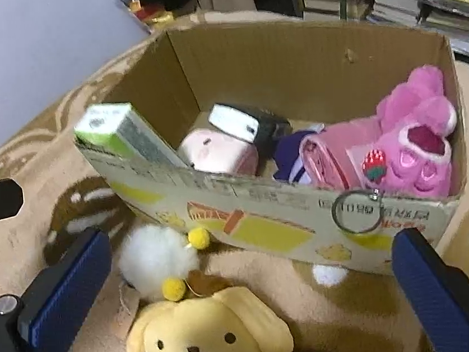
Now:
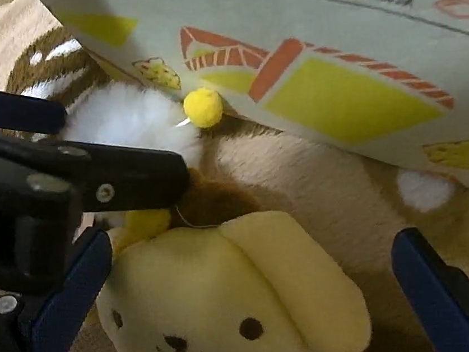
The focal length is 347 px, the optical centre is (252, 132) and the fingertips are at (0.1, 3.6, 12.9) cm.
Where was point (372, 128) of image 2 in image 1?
[288, 244]
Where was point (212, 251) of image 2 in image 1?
[208, 305]
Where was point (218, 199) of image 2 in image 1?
[210, 283]
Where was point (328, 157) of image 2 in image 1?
[271, 261]
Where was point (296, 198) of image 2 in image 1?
[254, 283]
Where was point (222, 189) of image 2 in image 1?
[213, 278]
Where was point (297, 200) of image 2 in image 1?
[255, 285]
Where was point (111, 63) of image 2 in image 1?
[141, 210]
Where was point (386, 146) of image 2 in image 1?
[299, 252]
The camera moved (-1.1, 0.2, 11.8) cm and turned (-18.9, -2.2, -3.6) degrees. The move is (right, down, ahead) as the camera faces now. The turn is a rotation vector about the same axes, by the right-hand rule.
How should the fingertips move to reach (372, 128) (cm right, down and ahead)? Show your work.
Match in image 1: (288, 244)
Lens distortion: small
With the camera's turn undone = (288, 244) rotated by (18.9, 2.2, 3.6) degrees = (296, 128)
Shift in x = 296 − 372 = -76 px
Pixels from centre = 296 − 252 = 44 px
Depth = (focal length × move right − pixels from centre × move ahead) ÷ shift = (347 × (-1.1) − 44 × 11.8) ÷ (-76) = (-381.7 − 519.2) ÷ (-76) = -900.9 ÷ (-76) = 11.9 cm
Right of the camera ≈ 4.3 cm
Down from the camera ≈ -0.2 cm
From the fingertips = (right, down, depth) − fingertips = (4.3, -0.2, 11.9) − (0.1, 3.6, 12.9) = (4.2, -3.8, -1.0) cm
Would the fingertips close on that exact spot? no
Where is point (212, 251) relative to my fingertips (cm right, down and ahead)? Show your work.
Match in image 1: (208, 305)
Lens distortion: too large to triangulate
Depth by eye ≈ 9.7 cm
Right of the camera ≈ -1.2 cm
Down from the camera ≈ 3.5 cm
From the fingertips = (right, down, depth) − fingertips = (-1.2, 3.5, 9.7) − (0.1, 3.6, 12.9) = (-1.3, -0.1, -3.2) cm
Would the fingertips close on that exact spot? maybe
